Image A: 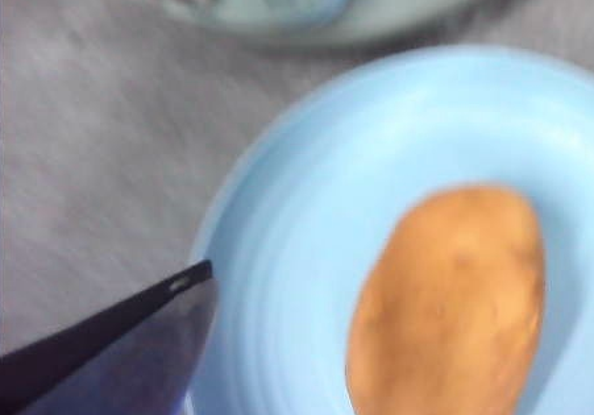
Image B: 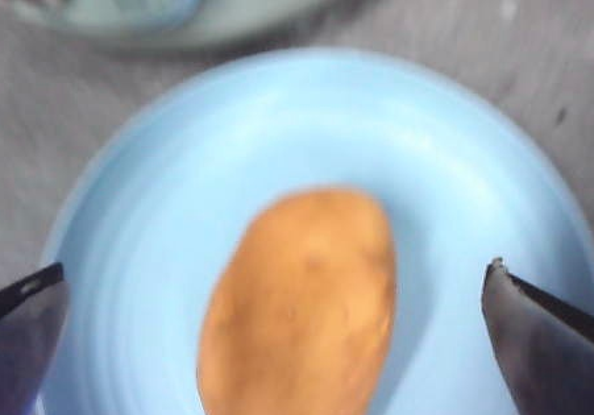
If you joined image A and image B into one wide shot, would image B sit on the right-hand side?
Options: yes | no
yes

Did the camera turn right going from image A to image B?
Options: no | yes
yes

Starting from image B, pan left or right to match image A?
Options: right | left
left

